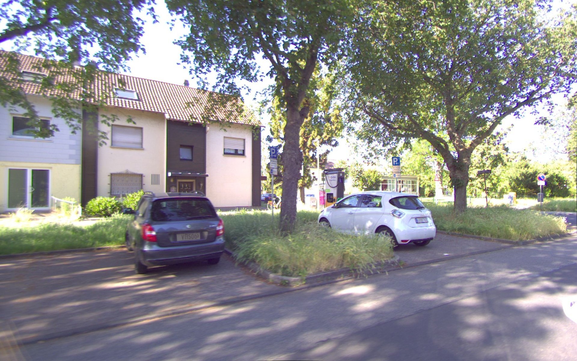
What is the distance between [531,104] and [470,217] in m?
6.48

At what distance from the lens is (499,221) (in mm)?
10131

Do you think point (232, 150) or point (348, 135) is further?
point (232, 150)

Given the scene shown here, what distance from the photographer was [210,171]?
22099 mm

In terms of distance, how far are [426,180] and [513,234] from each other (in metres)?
59.7

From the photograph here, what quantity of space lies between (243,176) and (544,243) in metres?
18.8

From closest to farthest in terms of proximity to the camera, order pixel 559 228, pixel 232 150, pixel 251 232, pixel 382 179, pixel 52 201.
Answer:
1. pixel 251 232
2. pixel 559 228
3. pixel 52 201
4. pixel 232 150
5. pixel 382 179

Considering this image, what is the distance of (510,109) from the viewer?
12.4m

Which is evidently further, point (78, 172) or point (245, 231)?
point (78, 172)

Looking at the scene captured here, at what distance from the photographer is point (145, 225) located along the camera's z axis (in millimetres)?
5229

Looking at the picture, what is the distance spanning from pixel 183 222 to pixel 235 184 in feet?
59.0

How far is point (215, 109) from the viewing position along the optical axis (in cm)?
1042

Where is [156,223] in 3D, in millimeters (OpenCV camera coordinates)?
(-2356, 686, 5188)

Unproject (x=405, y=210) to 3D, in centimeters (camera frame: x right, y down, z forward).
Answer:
(302, 71, 780)

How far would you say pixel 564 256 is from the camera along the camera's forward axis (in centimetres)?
691

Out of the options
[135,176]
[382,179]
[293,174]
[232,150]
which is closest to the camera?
[293,174]

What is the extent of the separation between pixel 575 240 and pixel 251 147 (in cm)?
1968

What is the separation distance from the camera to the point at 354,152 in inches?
714

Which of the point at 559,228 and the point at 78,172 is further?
the point at 78,172

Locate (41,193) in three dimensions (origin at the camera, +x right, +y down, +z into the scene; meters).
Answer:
(-17.07, 0.74, 20.28)

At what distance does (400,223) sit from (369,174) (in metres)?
46.7

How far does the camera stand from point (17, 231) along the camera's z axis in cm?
835

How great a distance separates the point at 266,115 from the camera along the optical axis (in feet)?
43.9
